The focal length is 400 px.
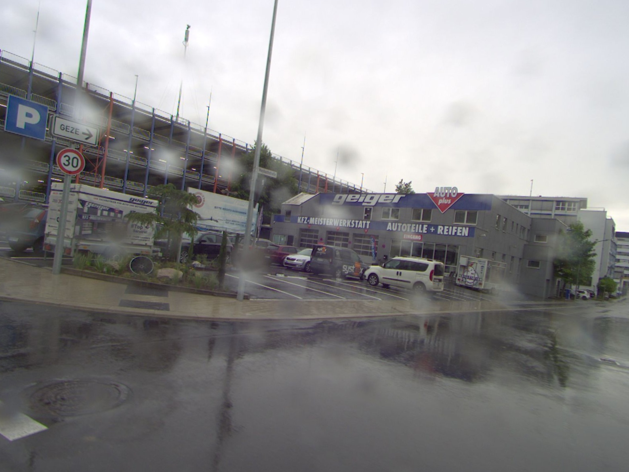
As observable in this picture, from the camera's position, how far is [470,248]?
125 ft

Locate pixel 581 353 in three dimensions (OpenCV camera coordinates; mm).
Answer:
(6344, 2695, 9570)

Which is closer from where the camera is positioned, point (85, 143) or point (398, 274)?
point (85, 143)

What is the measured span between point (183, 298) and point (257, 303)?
72.3 inches

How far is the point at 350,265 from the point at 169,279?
1484cm

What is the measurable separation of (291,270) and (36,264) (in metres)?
15.4

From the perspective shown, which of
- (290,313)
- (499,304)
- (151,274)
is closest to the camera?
(290,313)

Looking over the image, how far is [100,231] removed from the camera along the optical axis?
35.9ft

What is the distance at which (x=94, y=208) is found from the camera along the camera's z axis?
35.2ft

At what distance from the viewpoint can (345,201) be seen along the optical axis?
52.9 m

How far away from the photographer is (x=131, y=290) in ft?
28.7

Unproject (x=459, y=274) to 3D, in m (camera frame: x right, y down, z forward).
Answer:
(12.50, 3.23, 34.87)

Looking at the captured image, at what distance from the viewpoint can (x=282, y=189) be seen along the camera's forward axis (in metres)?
59.8

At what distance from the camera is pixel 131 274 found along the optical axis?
32.2 ft

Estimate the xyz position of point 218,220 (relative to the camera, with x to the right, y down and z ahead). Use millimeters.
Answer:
(-3855, -592, 15860)

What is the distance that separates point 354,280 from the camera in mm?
24439

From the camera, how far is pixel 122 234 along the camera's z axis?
11.5 metres

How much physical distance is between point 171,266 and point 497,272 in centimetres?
3191

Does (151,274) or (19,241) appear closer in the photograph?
(151,274)

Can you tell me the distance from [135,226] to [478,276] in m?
29.3

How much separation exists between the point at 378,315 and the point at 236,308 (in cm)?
469

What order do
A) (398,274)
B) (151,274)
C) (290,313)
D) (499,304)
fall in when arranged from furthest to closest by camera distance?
(499,304)
(398,274)
(151,274)
(290,313)

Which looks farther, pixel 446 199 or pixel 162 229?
pixel 446 199
